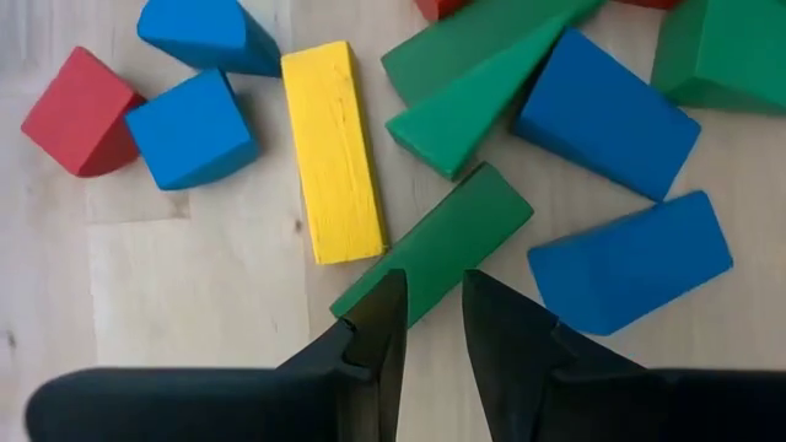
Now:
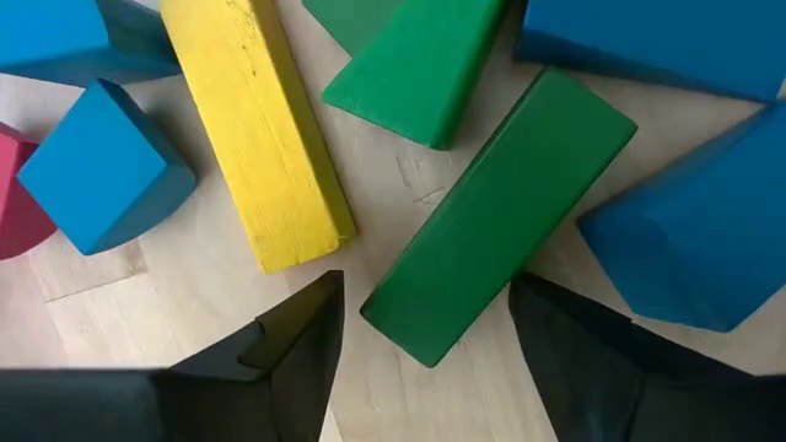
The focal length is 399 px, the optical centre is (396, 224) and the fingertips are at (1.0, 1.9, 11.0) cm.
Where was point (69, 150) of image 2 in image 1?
[176, 110]
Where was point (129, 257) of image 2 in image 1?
[177, 202]
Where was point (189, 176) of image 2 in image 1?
[255, 151]
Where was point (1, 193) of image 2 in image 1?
[105, 126]
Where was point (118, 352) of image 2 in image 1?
[138, 281]
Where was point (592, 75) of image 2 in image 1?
[558, 157]
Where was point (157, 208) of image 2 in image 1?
[222, 169]
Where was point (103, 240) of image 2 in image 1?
[177, 181]
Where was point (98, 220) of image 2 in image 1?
[181, 166]
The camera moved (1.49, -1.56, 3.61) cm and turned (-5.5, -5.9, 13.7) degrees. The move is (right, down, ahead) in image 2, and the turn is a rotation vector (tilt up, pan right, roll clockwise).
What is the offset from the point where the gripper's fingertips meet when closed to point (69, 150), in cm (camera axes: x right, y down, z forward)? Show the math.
Match in image 1: (176, 110)
Lens distortion: small
Without the rotation = (176, 110) rotated by (5.5, 5.9, -13.7) degrees = (198, 125)
Shift in x = 198 − 69 = 129 px
Pixels from centre = 198 − 396 = -198 px
Depth = (focal length × move right − pixels from centre × move ahead) ÷ shift = (399 × 1.49 − (-198) × 3.61) ÷ 129 = (594.51 − (-714.78)) ÷ 129 = 1309.29 ÷ 129 = 10.1 cm
Right of the camera = (x − centre x) × depth ÷ focal length = (69 − 396) × 10.1 ÷ 399 = -8.3 cm
Down from the camera = (y − centre y) × depth ÷ focal length = (150 − 224) × 10.1 ÷ 399 = -1.9 cm
From the fingertips = (right, down, depth) − fingertips = (-8.3, -1.9, 10.1) − (1.0, 1.9, 11.0) = (-9.3, -3.8, -0.9) cm
If I closed now, would that point be between the fingertips? no
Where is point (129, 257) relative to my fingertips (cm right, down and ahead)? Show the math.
Match in image 1: (177, 202)
Lens distortion: small
Without the rotation = (177, 202) rotated by (5.5, 5.9, -13.7) degrees = (223, 211)
Shift in x = 223 − 129 = 94 px
Pixels from centre = 223 − 396 = -173 px
Depth = (focal length × move right − pixels from centre × move ahead) ÷ shift = (399 × 1.49 − (-173) × 3.61) ÷ 94 = (594.51 − (-624.53)) ÷ 94 = 1219.04 ÷ 94 = 13.0 cm
Right of the camera = (x − centre x) × depth ÷ focal length = (129 − 396) × 13.0 ÷ 399 = -8.7 cm
Down from the camera = (y − centre y) × depth ÷ focal length = (257 − 224) × 13.0 ÷ 399 = 1.1 cm
From the fingertips = (right, down, depth) − fingertips = (-8.7, 1.1, 13.0) − (1.0, 1.9, 11.0) = (-9.7, -0.8, 2.0) cm
If I closed now, would that point be between the fingertips? no
